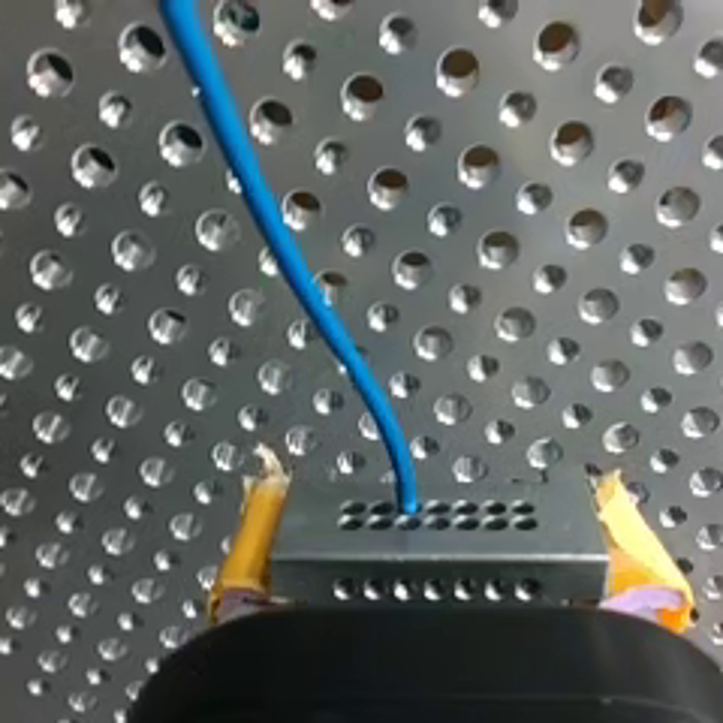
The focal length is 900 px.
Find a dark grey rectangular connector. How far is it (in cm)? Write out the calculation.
Location: (498, 543)
Edges: (278, 540), (600, 540)
Apparent span = 600 − 278 = 322 px
Real span ≈ 4.0 cm
Distance = focal length × real span ÷ apparent span = 900 × 4.0 ÷ 322 = 11.2 cm
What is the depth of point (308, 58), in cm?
18.6
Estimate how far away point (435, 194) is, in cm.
19.9
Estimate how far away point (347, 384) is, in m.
0.23
